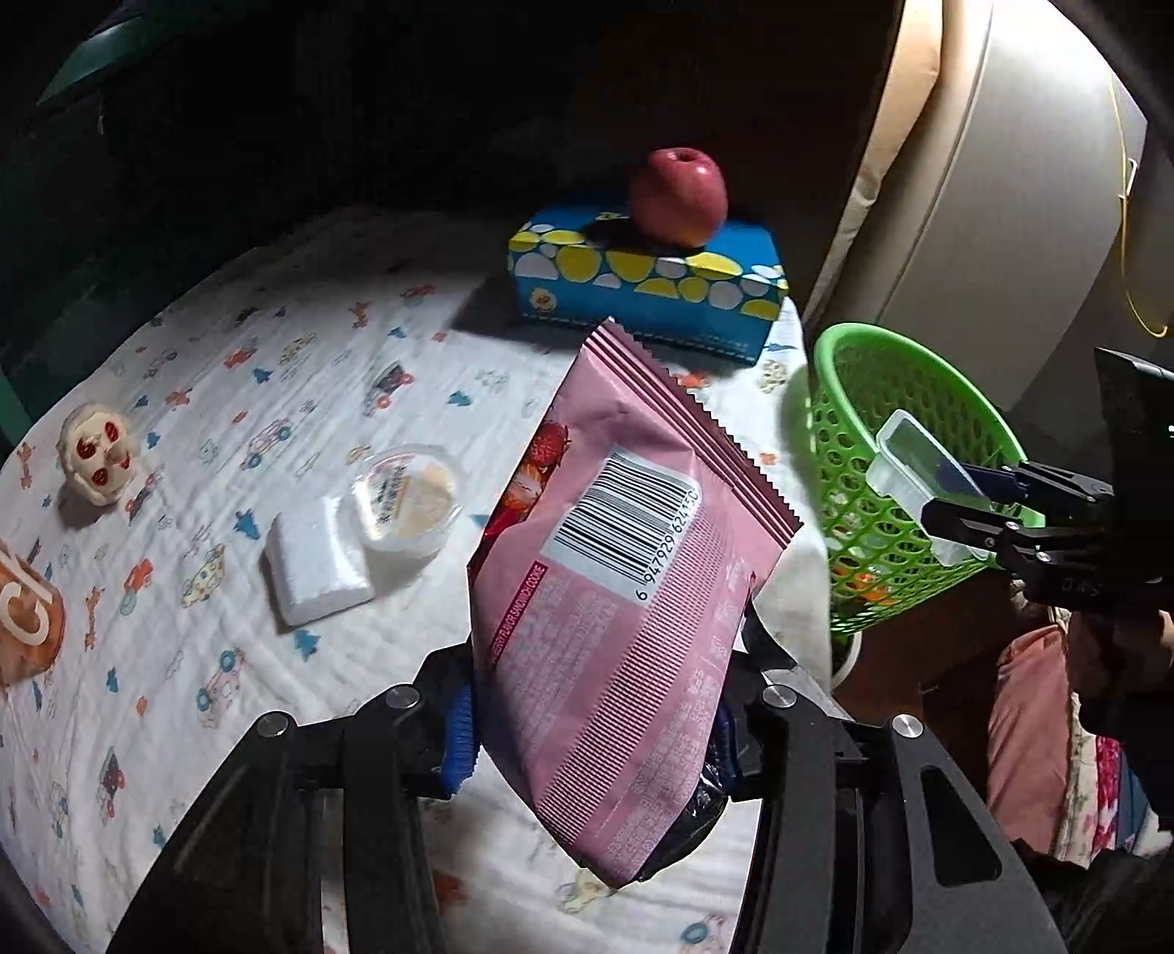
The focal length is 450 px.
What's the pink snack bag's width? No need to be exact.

approx. 56 millimetres

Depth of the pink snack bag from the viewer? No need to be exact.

approx. 87 millimetres

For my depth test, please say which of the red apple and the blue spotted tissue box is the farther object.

the blue spotted tissue box

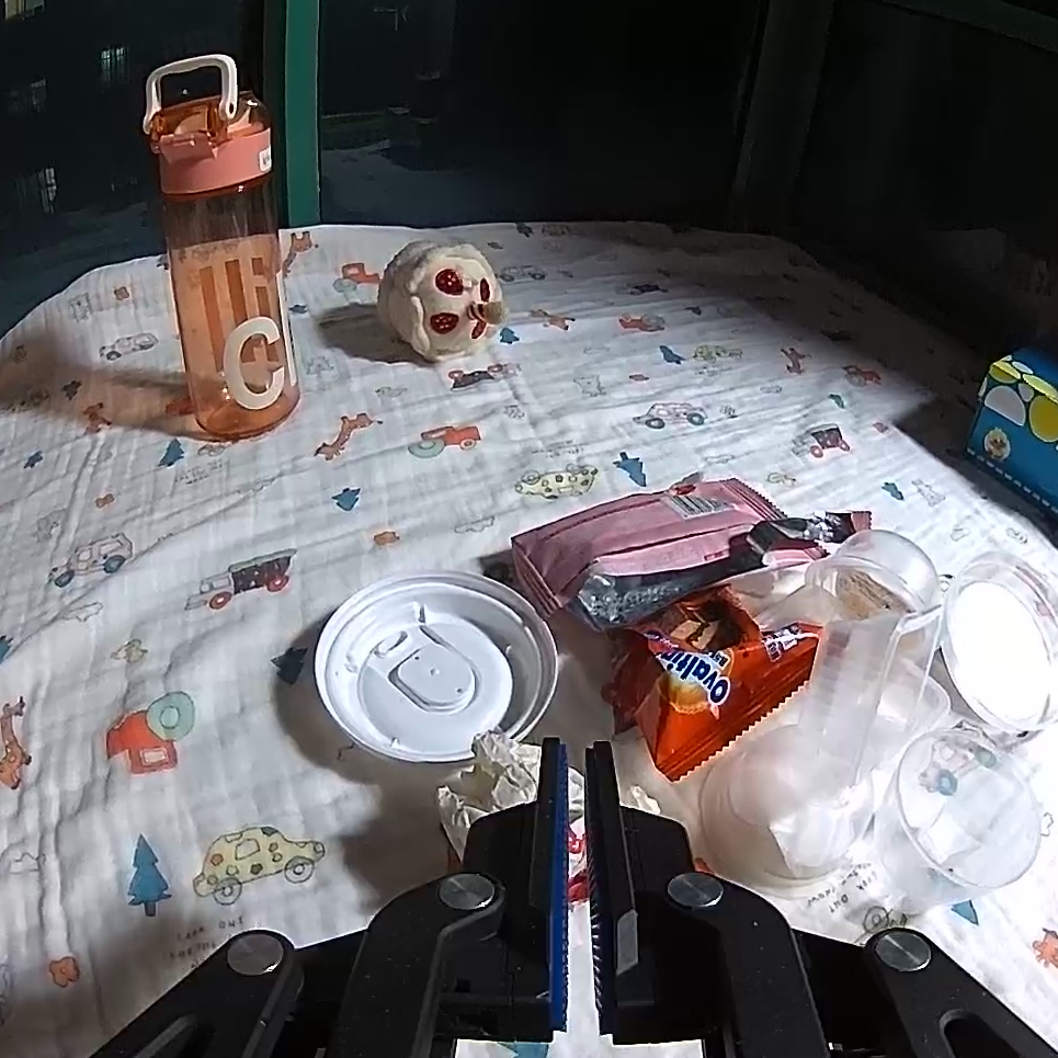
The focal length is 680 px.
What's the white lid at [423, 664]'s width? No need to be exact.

approx. 98 millimetres

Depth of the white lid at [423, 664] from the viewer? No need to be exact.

approx. 273 millimetres

